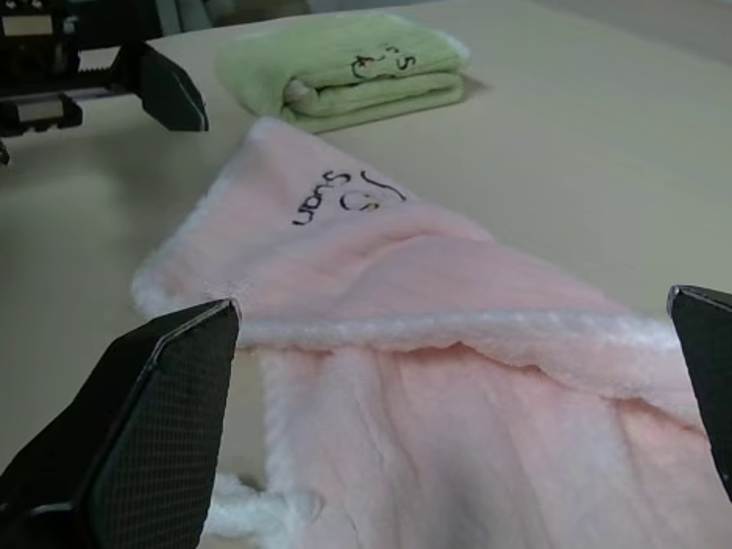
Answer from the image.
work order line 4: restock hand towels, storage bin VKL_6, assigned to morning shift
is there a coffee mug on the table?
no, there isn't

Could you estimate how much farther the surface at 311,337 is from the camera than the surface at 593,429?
3.4 centimeters

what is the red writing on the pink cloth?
the writing is black, not red, and looks like "swan"

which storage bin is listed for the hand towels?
bin VKL_6

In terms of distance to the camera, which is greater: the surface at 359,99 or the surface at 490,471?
the surface at 359,99

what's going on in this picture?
a pink towel lies partly folded over on a pale table between dark gripper fingers, with a folded green towel behind it and another dark gripper at the upper left.

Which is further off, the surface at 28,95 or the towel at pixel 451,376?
the surface at 28,95

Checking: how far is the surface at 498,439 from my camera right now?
19.3 centimeters

